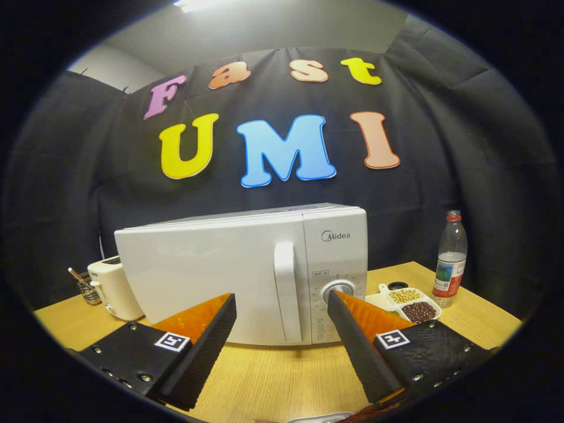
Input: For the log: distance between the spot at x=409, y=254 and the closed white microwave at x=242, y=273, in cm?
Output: around 67.8 cm
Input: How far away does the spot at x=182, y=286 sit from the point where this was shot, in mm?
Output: around 229 mm
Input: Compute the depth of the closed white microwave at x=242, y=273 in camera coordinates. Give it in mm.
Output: around 215 mm
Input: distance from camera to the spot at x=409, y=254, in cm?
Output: around 61.2 cm
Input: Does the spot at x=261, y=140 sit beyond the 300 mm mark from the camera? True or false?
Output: true
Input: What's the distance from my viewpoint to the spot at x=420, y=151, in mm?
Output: around 605 mm
